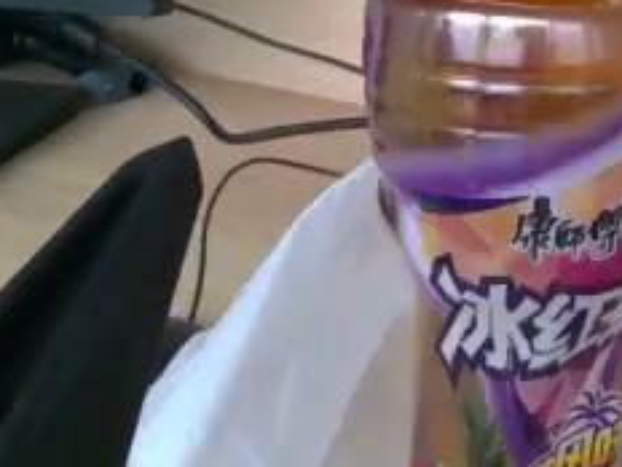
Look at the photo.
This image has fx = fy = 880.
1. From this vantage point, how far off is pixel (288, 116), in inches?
22.0 in
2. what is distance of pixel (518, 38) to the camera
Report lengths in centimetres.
13.2 cm
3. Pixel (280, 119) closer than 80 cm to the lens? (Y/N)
Y
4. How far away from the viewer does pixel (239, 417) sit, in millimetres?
219 mm
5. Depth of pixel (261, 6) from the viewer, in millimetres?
576 mm
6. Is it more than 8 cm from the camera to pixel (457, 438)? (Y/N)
Y
